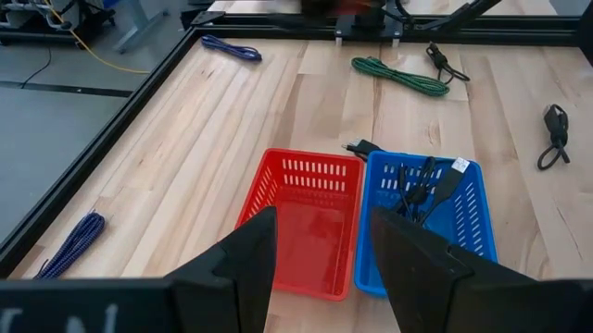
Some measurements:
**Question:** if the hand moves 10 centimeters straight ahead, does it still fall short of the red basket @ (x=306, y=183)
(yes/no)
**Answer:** Yes.

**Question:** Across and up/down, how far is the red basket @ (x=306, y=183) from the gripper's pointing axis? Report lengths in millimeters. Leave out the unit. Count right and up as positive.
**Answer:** -2, -88

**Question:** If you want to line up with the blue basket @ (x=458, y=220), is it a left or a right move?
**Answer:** right

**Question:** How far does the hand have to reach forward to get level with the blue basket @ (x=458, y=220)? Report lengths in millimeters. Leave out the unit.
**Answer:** 188

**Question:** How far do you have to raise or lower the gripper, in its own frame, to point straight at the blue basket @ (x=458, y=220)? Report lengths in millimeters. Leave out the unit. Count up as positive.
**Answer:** -107

